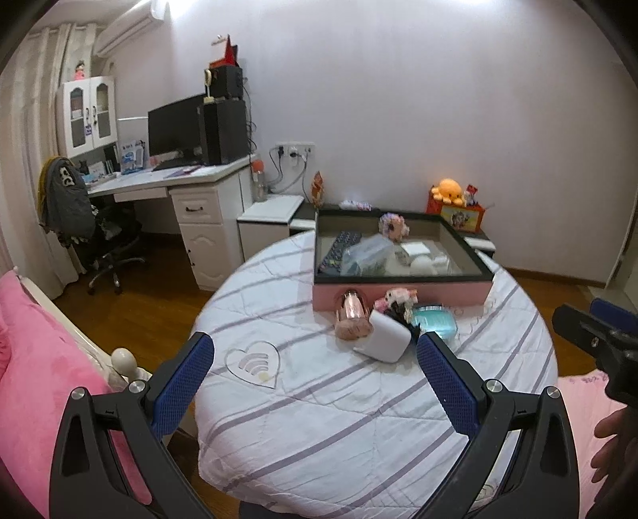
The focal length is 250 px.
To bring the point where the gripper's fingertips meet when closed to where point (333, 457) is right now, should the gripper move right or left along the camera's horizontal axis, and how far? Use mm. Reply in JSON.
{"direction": "right", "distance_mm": 19}

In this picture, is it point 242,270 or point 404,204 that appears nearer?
point 242,270

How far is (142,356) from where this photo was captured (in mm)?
992

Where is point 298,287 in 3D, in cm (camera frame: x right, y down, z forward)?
(-2.2, 3.8, 38.1)

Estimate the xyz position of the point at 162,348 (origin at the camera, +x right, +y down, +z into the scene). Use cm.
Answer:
(-78.5, 44.8, 105.4)

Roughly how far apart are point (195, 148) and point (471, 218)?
5.854 feet

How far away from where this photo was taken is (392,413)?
20.6 cm

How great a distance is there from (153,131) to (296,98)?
103.6 cm

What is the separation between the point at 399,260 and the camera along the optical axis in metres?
0.43

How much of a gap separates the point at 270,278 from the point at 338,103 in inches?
50.16

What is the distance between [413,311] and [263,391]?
207 millimetres

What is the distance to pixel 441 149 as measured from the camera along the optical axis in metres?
1.23

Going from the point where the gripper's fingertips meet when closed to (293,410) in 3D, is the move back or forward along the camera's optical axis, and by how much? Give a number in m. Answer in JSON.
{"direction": "forward", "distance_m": 0.084}

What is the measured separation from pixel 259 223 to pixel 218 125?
0.59m

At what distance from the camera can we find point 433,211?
1310mm

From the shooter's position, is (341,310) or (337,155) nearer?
(341,310)

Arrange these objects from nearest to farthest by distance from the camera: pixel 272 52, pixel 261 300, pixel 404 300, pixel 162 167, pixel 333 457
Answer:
pixel 333 457
pixel 404 300
pixel 261 300
pixel 272 52
pixel 162 167

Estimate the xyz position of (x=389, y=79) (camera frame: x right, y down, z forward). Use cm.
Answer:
(44.1, -105.0, 107.3)

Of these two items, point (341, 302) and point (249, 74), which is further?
point (249, 74)

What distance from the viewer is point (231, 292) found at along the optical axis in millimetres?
367

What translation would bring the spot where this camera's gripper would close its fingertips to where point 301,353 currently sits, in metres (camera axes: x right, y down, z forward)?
(-0.013, 0.072, 0.145)

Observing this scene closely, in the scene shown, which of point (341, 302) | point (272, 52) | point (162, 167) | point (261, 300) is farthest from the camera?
point (162, 167)

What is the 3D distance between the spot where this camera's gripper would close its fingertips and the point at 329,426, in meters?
0.14

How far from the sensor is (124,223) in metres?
1.42

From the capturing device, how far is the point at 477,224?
3.997ft

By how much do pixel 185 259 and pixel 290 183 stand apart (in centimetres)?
100.5

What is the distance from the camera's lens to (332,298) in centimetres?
32.5
